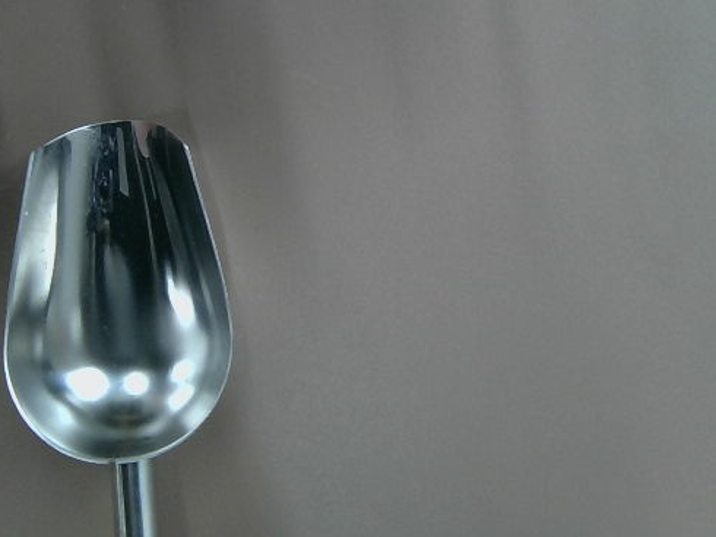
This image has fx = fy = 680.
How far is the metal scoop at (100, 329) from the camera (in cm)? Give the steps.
True size ~ 9.6 cm
Opposite edges: (5, 329), (231, 329)
Size in pixels = 231 - 5 = 226 px
Distance from the camera = focal length * true size / size in pixels = 680 * 9.6 / 226 = 28.9 cm
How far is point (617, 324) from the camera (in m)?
0.342
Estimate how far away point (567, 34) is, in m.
0.326
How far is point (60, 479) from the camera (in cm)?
33.3
